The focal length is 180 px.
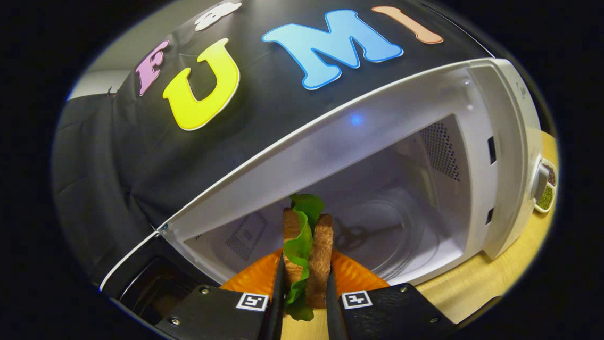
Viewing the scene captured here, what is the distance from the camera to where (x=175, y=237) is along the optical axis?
0.121m

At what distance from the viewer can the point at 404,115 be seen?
2.63 inches

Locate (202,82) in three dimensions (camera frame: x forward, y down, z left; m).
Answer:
(0.389, -0.307, 0.301)

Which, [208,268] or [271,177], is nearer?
[271,177]

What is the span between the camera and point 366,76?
354mm

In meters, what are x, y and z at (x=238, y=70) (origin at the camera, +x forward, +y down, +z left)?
(0.377, -0.317, 0.175)

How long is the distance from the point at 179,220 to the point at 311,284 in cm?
12.0

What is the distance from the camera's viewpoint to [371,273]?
0.278ft

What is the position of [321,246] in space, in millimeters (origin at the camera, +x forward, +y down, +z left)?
(108, 60, -13)

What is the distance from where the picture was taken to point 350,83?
14.31 inches

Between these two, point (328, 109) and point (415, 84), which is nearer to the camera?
point (415, 84)

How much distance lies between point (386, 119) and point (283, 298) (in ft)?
0.402

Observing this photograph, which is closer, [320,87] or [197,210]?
[197,210]

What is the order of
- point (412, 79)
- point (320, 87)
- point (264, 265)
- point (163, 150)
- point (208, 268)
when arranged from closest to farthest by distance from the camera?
point (412, 79)
point (264, 265)
point (208, 268)
point (320, 87)
point (163, 150)

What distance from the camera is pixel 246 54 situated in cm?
36.6

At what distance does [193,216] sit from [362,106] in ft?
0.446

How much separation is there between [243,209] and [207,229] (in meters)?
0.047

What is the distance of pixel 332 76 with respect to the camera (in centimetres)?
36.4

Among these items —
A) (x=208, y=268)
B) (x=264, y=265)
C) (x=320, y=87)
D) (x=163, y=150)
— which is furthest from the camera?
(x=163, y=150)

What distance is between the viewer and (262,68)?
0.374m

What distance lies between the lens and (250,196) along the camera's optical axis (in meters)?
0.094

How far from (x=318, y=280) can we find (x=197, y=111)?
53.0cm

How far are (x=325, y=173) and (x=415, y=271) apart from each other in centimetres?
18.1
